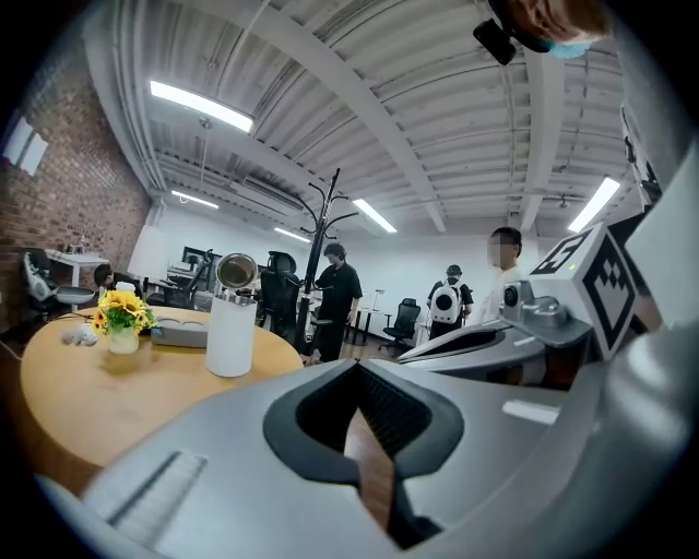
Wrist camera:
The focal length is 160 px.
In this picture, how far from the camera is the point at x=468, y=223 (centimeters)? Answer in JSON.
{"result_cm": 296.1}
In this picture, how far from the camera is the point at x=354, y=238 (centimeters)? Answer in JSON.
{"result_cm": 468.2}
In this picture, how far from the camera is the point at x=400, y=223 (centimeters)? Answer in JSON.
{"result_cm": 391.7}
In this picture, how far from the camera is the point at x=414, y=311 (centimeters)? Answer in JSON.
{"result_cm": 321.4}
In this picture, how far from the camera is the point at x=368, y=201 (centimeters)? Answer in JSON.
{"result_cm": 332.8}
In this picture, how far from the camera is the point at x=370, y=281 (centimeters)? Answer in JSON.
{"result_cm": 417.1}
